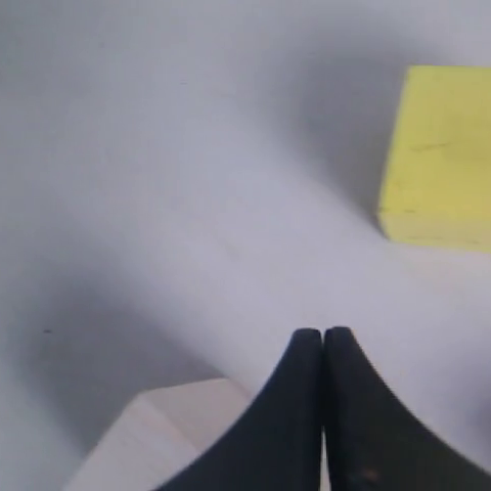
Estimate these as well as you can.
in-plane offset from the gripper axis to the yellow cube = Right by 5.5 cm / up by 3.0 cm.
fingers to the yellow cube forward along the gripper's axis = 7.1 cm.
